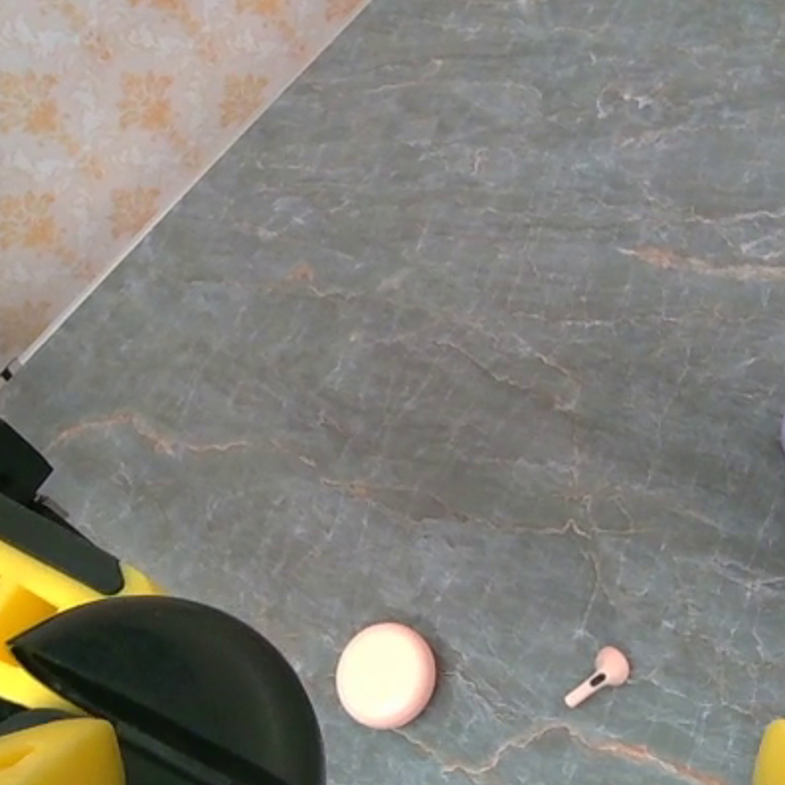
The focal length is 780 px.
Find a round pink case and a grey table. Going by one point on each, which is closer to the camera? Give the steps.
Round pink case: at (386, 675), depth ≈ 36.3 cm
Grey table: at (623, 234), depth ≈ 44.3 cm
Comparison: 36.3 < 44.3
Closer to the camera: round pink case
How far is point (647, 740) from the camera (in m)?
0.325
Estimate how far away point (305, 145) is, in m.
0.595
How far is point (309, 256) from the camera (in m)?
0.538
